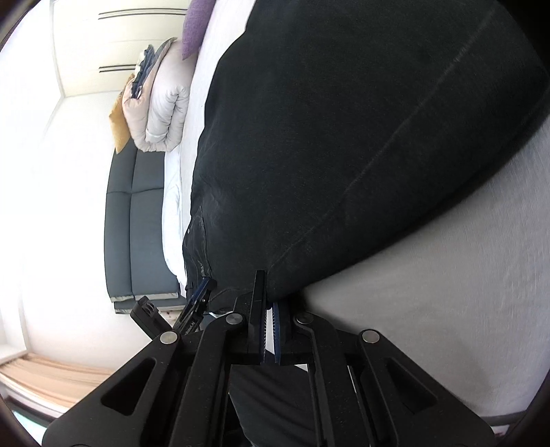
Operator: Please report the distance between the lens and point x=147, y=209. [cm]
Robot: 143.3 cm
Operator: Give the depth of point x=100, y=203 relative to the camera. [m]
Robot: 1.353 m
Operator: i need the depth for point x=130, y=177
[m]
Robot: 1.439 m
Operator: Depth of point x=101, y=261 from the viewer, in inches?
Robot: 49.3 in
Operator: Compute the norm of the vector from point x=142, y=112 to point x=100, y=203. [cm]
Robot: 100.6 cm
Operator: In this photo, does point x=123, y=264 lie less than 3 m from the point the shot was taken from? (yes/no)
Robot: yes
